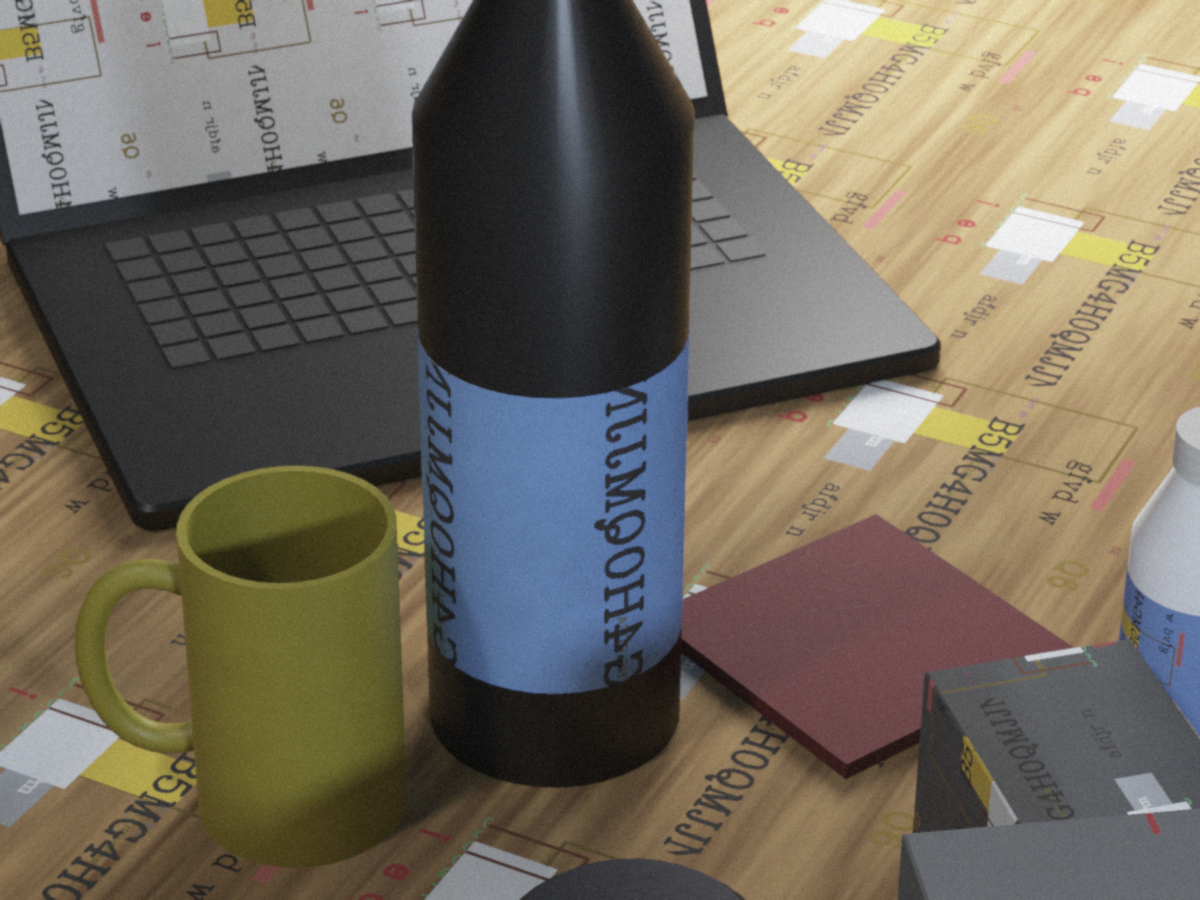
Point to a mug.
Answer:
(277, 663)

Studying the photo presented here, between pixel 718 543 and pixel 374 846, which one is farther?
pixel 718 543

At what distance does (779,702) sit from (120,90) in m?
0.464

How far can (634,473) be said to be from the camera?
1.002 meters

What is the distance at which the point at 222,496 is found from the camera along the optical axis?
3.327ft

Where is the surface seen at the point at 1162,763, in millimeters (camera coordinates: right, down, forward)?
(172, 96, 955)

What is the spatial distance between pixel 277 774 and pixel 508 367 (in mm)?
153

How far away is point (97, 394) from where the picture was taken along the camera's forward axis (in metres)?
1.250

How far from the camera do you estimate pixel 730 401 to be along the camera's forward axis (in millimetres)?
1258

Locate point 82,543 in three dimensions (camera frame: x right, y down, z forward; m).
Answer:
(-0.196, 0.035, 1.182)

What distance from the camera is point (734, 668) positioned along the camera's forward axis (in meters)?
1.107

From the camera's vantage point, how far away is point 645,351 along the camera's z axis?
98.0cm

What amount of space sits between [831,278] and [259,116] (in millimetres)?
268

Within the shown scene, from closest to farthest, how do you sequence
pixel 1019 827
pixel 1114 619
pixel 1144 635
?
pixel 1019 827 < pixel 1144 635 < pixel 1114 619

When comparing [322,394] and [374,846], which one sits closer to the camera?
[374,846]

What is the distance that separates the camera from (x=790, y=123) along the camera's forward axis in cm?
148.2

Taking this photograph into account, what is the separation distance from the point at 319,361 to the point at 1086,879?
58.0 cm

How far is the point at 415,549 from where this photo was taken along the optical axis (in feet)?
3.871
